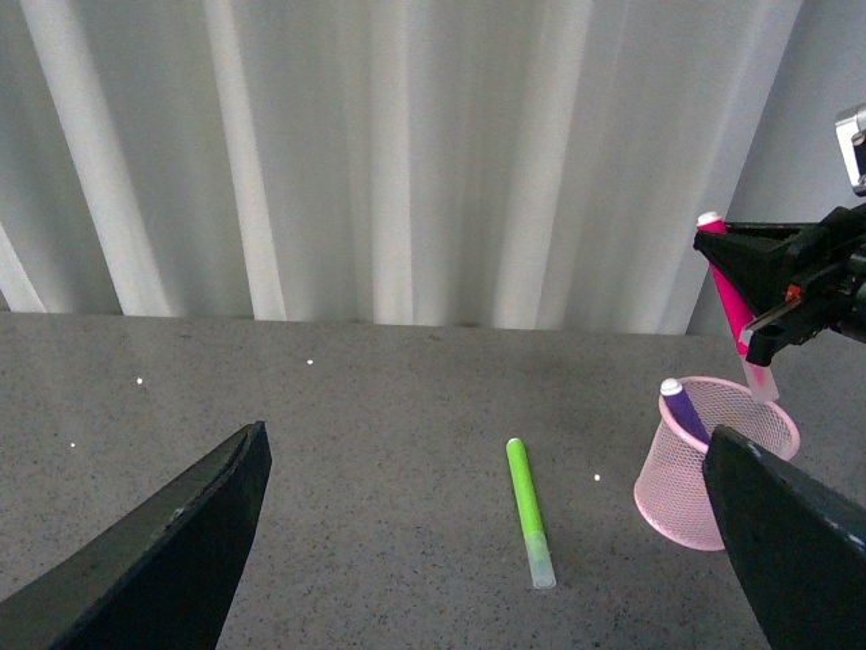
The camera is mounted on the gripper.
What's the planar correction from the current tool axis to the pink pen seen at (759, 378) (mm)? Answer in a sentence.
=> Move 203mm to the right and 130mm down.
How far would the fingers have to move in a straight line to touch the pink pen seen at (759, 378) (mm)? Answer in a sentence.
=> The gap is 318mm.
